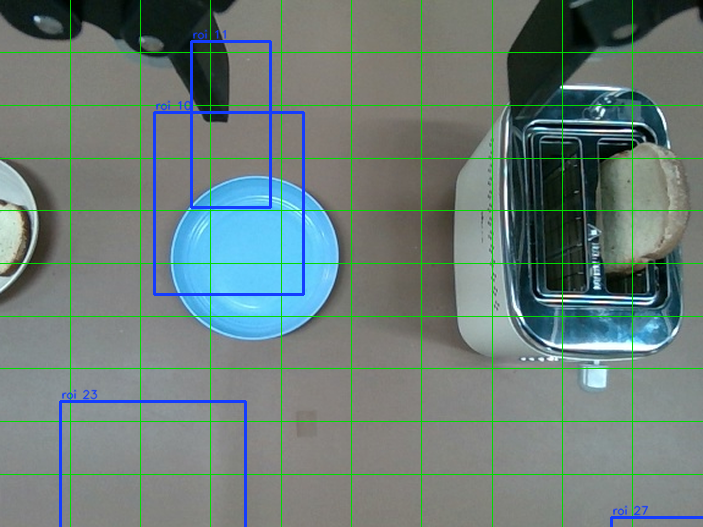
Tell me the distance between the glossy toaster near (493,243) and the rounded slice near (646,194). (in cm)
12.5 centimetres

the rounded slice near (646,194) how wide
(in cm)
7.3 centimetres

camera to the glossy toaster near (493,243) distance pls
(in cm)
43.4 centimetres

